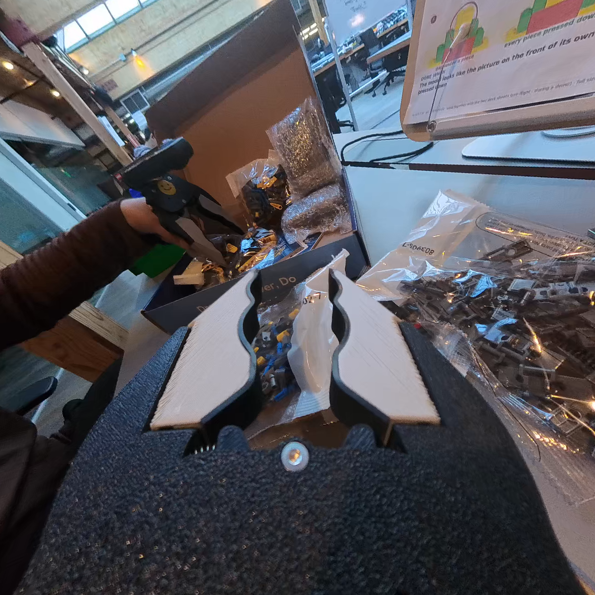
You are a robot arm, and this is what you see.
Input: Tell me how far into the scene the monitor at x=499, y=64 sits, measured from the camera. Give it in feet. Tell me briefly.
Output: Roughly 0.8ft.
Input: The spot at pixel x=503, y=376 — depth? Give it in feet. Tell me briefly.
Output: The depth is 0.5ft.
Input: Tell me if the spot at pixel x=0, y=283 is beyond 2ft from the camera. (yes/no)
Output: No
Input: the depth at the spot at pixel x=390, y=80? Give it in feet. Tell me briefly.
Output: That's 14.6ft.
Input: What's the 3D distance the spot at pixel x=0, y=283 to the monitor at x=499, y=64? Give it in feet. Tell me briefly.
Output: Looks like 2.3ft.
Input: I wonder if the spot at pixel x=375, y=226 is further away from the camera than the spot at pixel x=110, y=12. (yes/no)
Output: No
